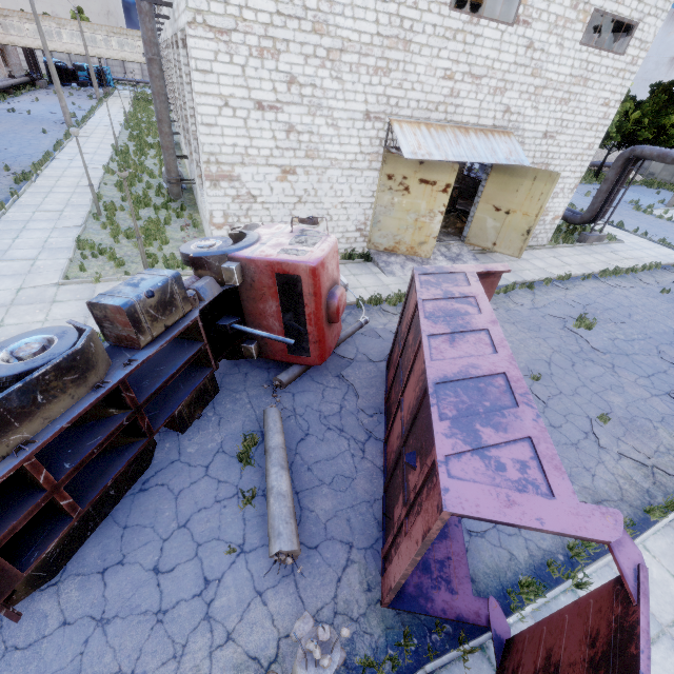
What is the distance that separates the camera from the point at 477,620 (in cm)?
507

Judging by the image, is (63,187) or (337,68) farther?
(63,187)

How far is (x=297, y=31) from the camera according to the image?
9.66 m

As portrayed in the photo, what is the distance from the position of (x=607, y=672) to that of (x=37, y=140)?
37026 mm

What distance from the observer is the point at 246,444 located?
270 inches

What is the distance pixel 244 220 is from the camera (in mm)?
12305

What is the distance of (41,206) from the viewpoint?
1541 centimetres

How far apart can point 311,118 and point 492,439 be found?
11.4 m

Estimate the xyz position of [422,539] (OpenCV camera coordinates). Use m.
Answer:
(0.94, 2.23, 3.71)

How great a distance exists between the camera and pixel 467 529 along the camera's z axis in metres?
6.24

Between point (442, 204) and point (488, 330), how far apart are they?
373 inches

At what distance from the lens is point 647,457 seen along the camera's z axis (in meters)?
8.10

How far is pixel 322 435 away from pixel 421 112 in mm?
12044

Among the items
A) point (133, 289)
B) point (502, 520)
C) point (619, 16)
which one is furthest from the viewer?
point (619, 16)

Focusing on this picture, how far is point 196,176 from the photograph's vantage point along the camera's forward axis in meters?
15.0

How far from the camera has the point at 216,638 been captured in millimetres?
4672

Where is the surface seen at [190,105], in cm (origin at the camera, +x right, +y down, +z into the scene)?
(-561, -883, 1287)

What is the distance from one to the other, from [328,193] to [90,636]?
42.7 ft

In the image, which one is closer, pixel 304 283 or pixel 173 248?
pixel 304 283

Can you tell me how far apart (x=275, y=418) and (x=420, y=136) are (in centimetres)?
1115

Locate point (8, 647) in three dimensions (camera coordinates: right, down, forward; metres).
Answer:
(-4.25, 4.02, 4.37)

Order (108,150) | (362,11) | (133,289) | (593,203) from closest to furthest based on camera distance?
(133,289), (362,11), (593,203), (108,150)

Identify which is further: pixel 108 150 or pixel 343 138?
pixel 108 150
